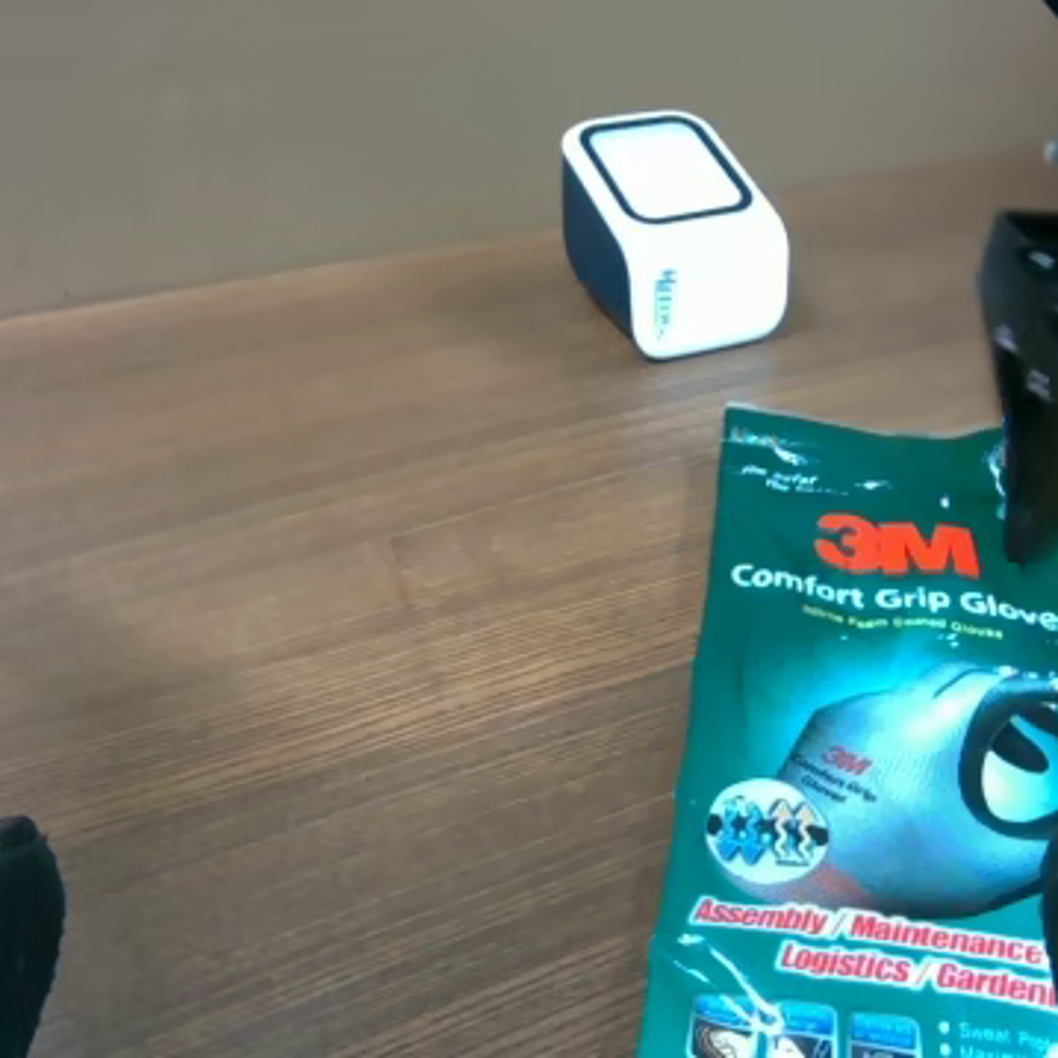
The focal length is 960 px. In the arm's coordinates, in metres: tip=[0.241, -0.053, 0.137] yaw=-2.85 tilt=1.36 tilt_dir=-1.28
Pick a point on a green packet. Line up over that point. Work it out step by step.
Green packet: at (918, 714)
Going straight down, the gripper lands: below the picture
Gap right in the picture ≈ 0.108 m
Gap up in the picture ≈ 0.142 m
Picture right, in the arm's axes = (cos(yaw), sin(yaw)) = (cos(-2.85), sin(-2.85)) = (-0.958, -0.287)
Picture up, in the arm's axes = (-sin(yaw), cos(yaw)) = (0.287, -0.958)
Move = gap right × picture right + gap up × picture up = 0.108 × (-0.958, -0.287) + 0.142 × (0.287, -0.958) = (-0.063, -0.167) m
Goal = tip + move = (0.241, -0.053) + (-0.063, -0.167) = (0.178, -0.220) m
Distance to move = √((-0.063)² + (-0.167)²) = 0.178 m
Lined up before moving (within 0.02 m)? 0.178 ≥ 0.02, so no
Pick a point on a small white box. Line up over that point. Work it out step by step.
Small white box: at (676, 234)
Going straight down, the gripper lands: below the picture
Gap right in the picture ≈ 0.055 m
Gap up in the picture ≈ 0.397 m
Picture right, in the arm's axes = (cos(yaw), sin(yaw)) = (cos(-2.85), sin(-2.85)) = (-0.958, -0.287)
Picture up, in the arm's axes = (-sin(yaw), cos(yaw)) = (0.287, -0.958)
Move = gap right × picture right + gap up × picture up = 0.055 × (-0.958, -0.287) + 0.397 × (0.287, -0.958) = (0.061, -0.396) m
Goal = tip + move = (0.241, -0.053) + (0.061, -0.396) = (0.302, -0.449) m
Distance to move = √(0.061² + (-0.396)²) = 0.401 m
Lined up before moving (within 0.02 m)? 0.401 ≥ 0.02, so no
